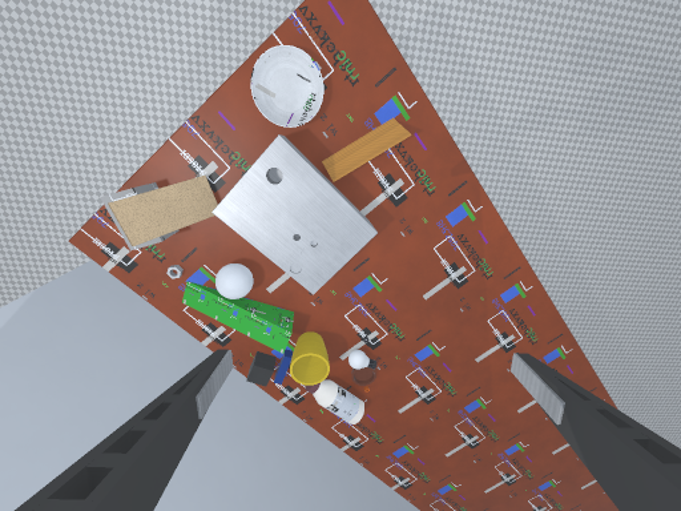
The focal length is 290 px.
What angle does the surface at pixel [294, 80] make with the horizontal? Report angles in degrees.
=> Approx. 1 deg
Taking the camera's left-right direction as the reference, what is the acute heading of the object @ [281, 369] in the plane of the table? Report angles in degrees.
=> Approx. 68 deg
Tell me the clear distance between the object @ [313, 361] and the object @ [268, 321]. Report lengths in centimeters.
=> Approx. 1.8 cm
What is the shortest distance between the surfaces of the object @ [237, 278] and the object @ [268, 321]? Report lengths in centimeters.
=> Approx. 1.2 cm
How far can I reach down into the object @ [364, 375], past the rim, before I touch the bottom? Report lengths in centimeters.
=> Approx. 0.8 cm
